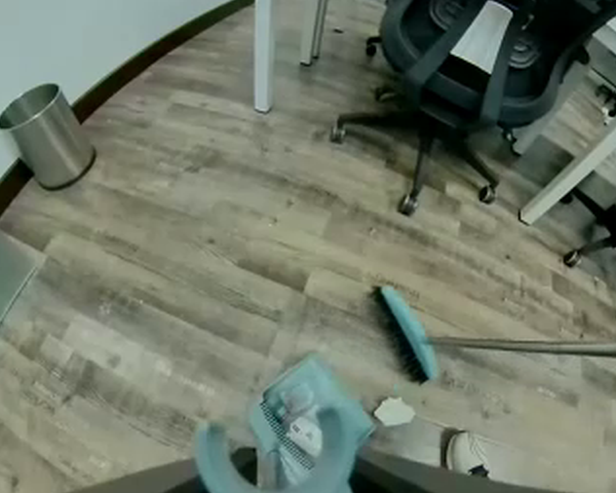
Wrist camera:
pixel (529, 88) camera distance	63.9 cm
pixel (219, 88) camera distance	122.8 cm
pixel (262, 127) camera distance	110.8 cm
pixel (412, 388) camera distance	66.9 cm
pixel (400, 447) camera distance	58.7 cm
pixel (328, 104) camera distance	124.4 cm
